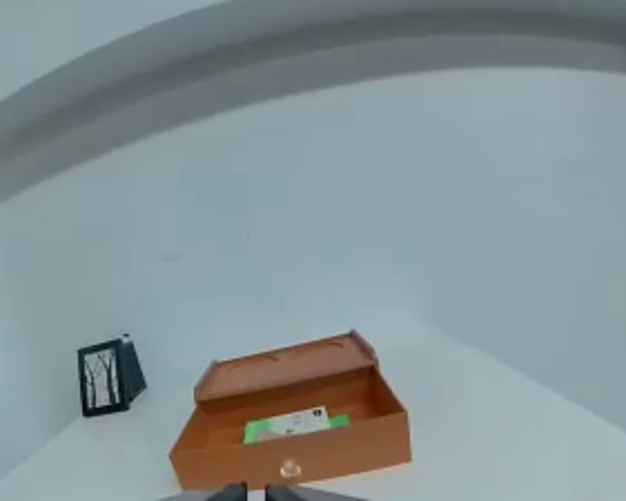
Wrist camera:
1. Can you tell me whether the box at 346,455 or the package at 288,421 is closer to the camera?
The box.
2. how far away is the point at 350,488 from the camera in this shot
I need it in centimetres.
Around 29.0 centimetres.
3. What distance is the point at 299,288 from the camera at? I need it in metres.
Around 0.810 metres.
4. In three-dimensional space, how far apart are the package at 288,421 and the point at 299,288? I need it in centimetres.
Around 42.7 centimetres.
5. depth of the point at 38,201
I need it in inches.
Around 29.6 inches.
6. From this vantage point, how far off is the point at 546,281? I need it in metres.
Around 0.886 metres.
